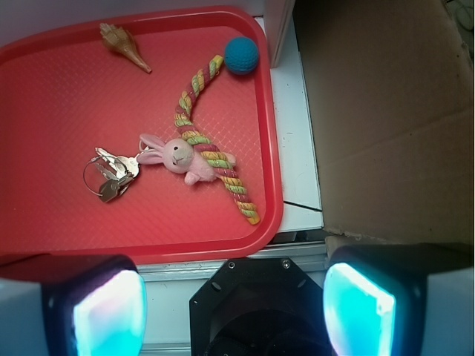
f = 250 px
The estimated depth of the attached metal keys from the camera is 29.4 centimetres.
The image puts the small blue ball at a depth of 27.6 centimetres.
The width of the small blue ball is 3.9 centimetres.
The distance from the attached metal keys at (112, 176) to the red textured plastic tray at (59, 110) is 11.8 centimetres.
